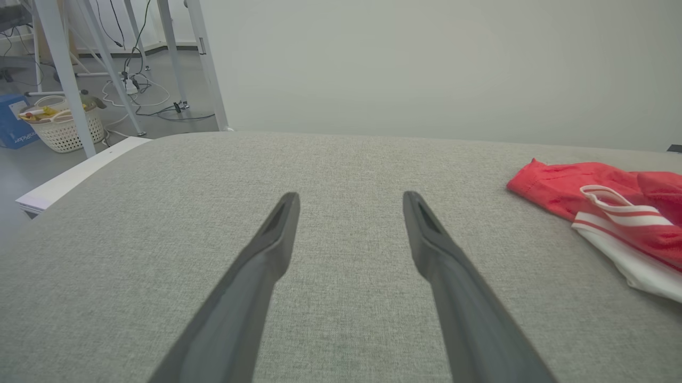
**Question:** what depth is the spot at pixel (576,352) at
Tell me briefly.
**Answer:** The camera is separated from the spot at pixel (576,352) by 15.6 centimeters.

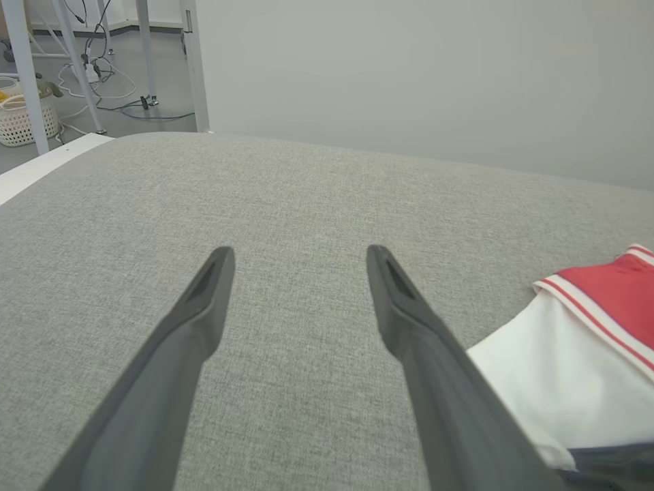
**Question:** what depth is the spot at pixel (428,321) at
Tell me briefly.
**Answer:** The camera is separated from the spot at pixel (428,321) by 7.8 centimeters.

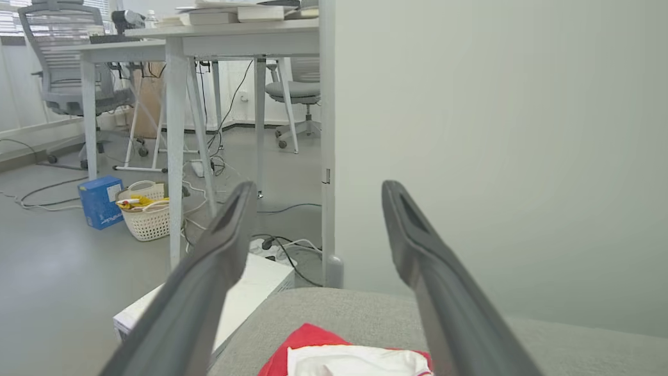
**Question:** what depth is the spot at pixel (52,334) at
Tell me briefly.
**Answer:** The camera is separated from the spot at pixel (52,334) by 80.0 centimeters.

